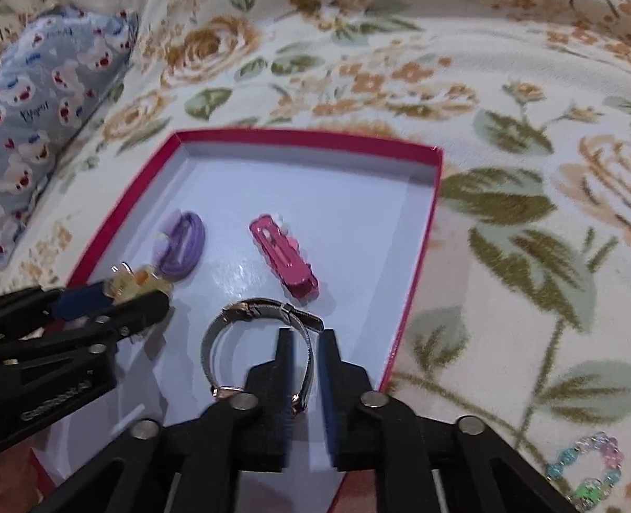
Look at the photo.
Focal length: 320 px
Measured from the camera, the spot at pixel [345, 93] is 27 centimeters away.
Between the blue bear-print pillow at [34, 125] and the spot at pixel [110, 379], the one that comes first in depth is the spot at pixel [110, 379].
Relative to the camera, the spot at pixel [448, 233] sits at a depth of 17 centimeters.
In terms of distance to the camera, between the spot at pixel [492, 310] and the spot at pixel [58, 380] the larger belongs to the spot at pixel [492, 310].
From the look of it, the spot at pixel [224, 154] is 24 centimeters from the camera.
